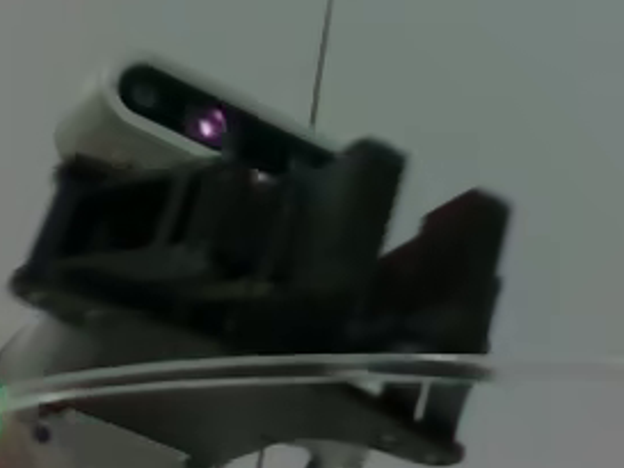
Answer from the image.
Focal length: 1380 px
What is the depth value of point (x=474, y=1) (m)?
Answer:
0.648m
Estimate depth: point (x=410, y=53). [m]
Answer:
0.650m
What's the distance to point (x=394, y=87) from the camera position (m)?
Answer:
0.652m
How far into the scene is point (x=490, y=42), counting from the camera (m)?
Answer:
0.650m
Roughly how far is point (x=563, y=5) from point (x=410, y=53) in the actual scene (m)?
Answer:
0.076m
